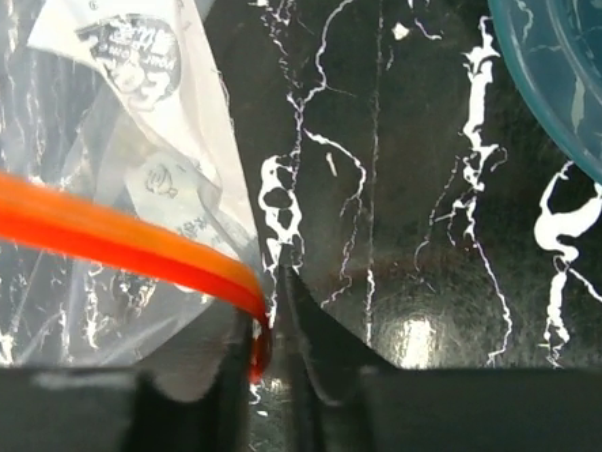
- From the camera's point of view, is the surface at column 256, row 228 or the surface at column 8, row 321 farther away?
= surface at column 8, row 321
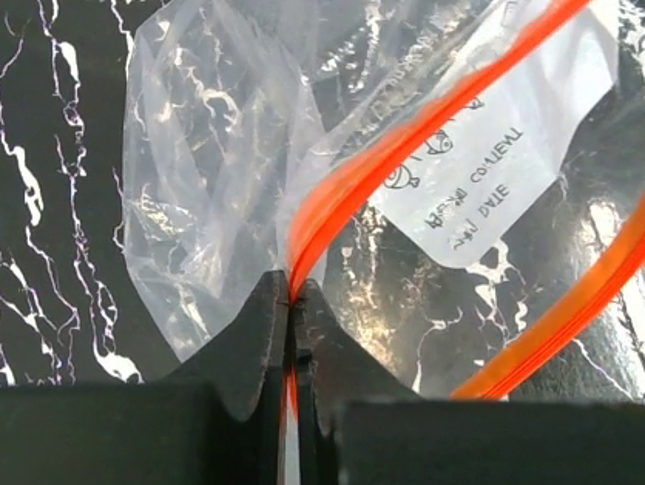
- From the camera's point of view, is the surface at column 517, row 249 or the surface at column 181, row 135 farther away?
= surface at column 181, row 135
